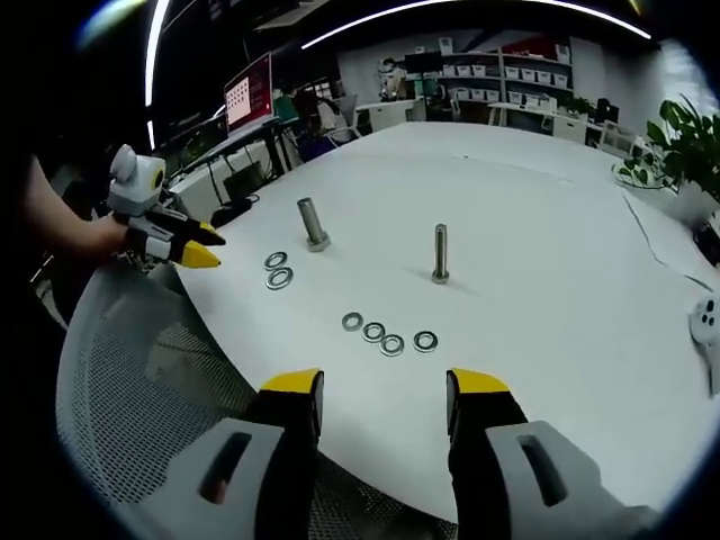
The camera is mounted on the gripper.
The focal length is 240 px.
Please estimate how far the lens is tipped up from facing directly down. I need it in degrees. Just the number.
49
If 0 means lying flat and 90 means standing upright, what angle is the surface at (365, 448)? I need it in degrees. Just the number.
0
